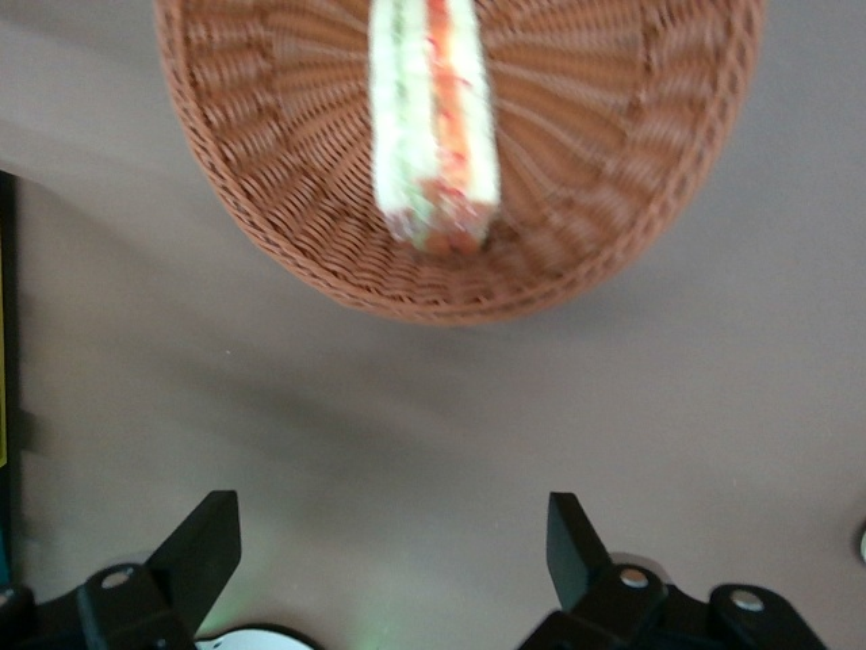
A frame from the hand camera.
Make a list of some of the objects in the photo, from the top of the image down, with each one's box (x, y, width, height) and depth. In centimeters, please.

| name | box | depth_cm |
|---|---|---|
| brown wicker basket | [156, 0, 609, 325] | 29.4 |
| wrapped sandwich | [369, 0, 132, 255] | 21.1 |

